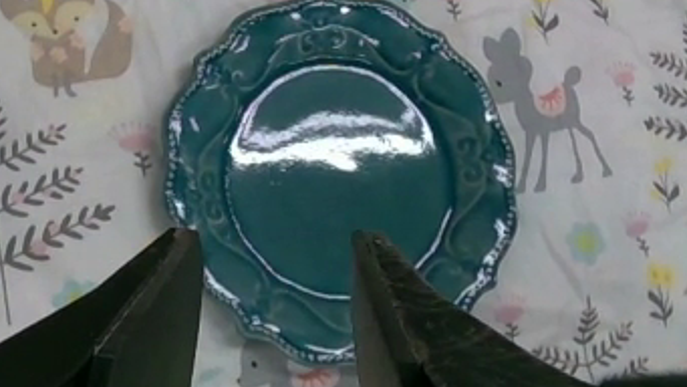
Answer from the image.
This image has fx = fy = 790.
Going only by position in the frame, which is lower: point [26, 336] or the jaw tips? Point [26, 336] is lower in the frame.
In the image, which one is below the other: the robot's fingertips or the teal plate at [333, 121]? The robot's fingertips appear below the teal plate at [333, 121] in the image.
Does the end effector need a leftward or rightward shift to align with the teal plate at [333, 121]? Pretty sure it's right.
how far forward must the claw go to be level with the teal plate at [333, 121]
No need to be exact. I'd say 0.22 metres.
